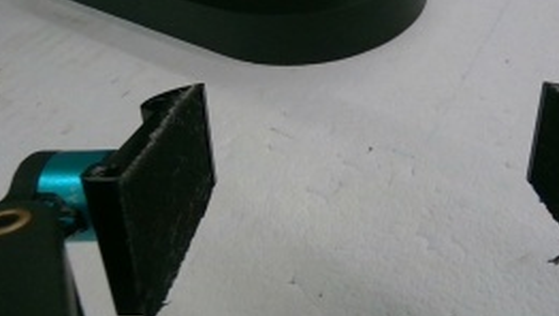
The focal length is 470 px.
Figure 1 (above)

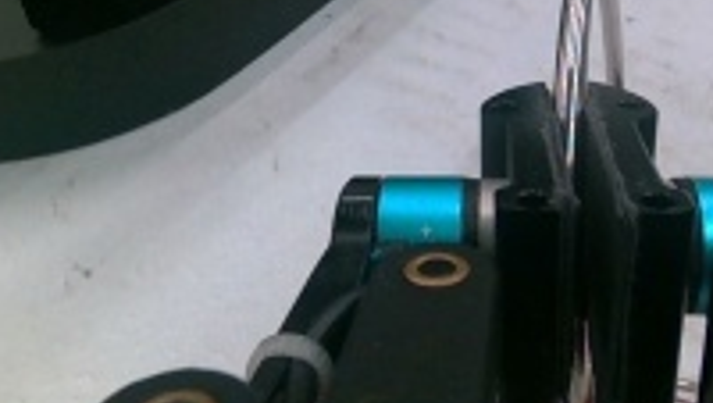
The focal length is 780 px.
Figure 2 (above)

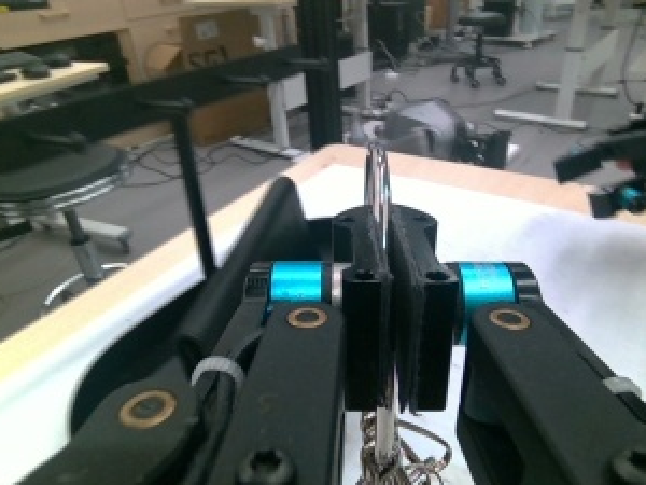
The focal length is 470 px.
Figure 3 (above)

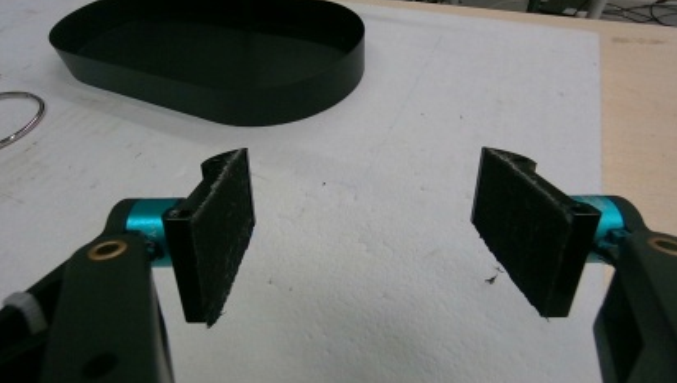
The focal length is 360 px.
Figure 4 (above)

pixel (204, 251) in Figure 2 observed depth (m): 0.177
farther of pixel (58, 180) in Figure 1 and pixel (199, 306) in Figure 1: pixel (199, 306) in Figure 1
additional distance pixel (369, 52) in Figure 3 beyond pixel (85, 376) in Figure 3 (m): 2.343
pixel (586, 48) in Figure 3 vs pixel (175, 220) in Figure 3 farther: pixel (586, 48) in Figure 3
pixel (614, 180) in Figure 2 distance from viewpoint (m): 0.085
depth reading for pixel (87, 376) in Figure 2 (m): 0.162
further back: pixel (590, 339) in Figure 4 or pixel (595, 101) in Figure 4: pixel (595, 101) in Figure 4
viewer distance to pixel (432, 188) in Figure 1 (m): 0.174
